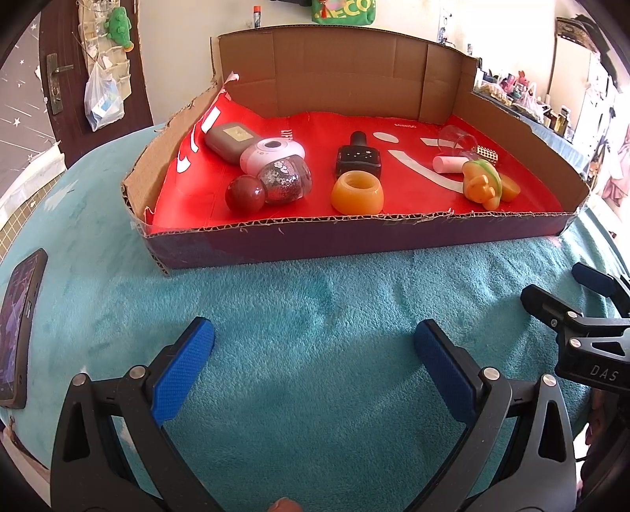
<question>How far from the spot at pixel x=411, y=398 is the cardboard tray at x=354, y=240?</question>
<answer>Approx. 8.2 centimeters.</answer>
<question>Could you estimate how far the cardboard tray at x=354, y=240 is from the camera?</question>
<answer>Approx. 12.1 centimeters.</answer>
<question>Looking from the camera, how much further away is the spot at pixel x=309, y=188 than the spot at pixel x=411, y=398?</question>
<answer>Approx. 7.5 centimeters.</answer>
<question>What is the distance between the spot at pixel x=392, y=268 and the spot at pixel x=309, y=188, measured point to point?</question>
<answer>Approx. 7.6 centimeters.</answer>
<question>What depth does the camera see the spot at pixel x=392, y=268 at?</question>
<answer>Approx. 13.6 centimeters.</answer>
<question>Is the gap between the camera and the spot at pixel x=131, y=305 smaller than 20 centimeters?</question>
<answer>Yes.</answer>
